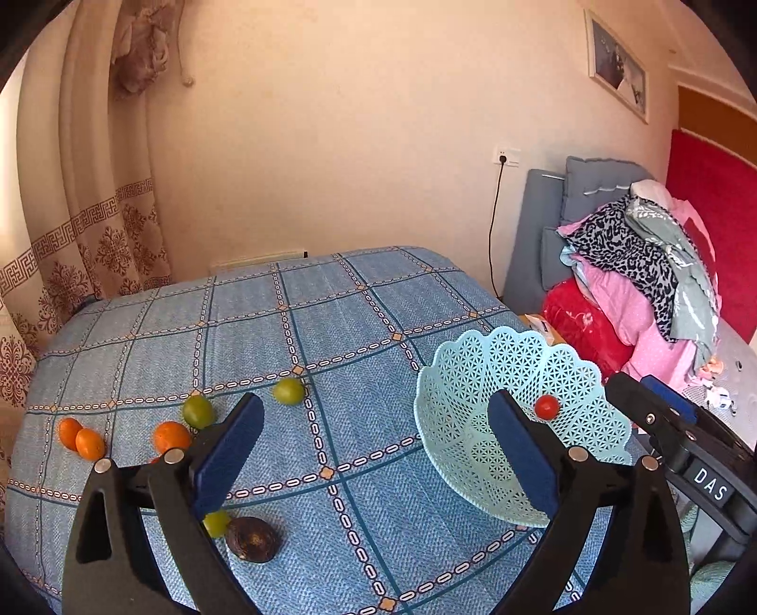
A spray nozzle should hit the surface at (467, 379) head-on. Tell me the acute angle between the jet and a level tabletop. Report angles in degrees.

50

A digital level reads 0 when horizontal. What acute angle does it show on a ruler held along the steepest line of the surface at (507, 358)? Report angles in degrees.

48

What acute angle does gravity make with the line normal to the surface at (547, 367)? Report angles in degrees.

48

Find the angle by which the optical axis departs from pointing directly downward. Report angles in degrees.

54

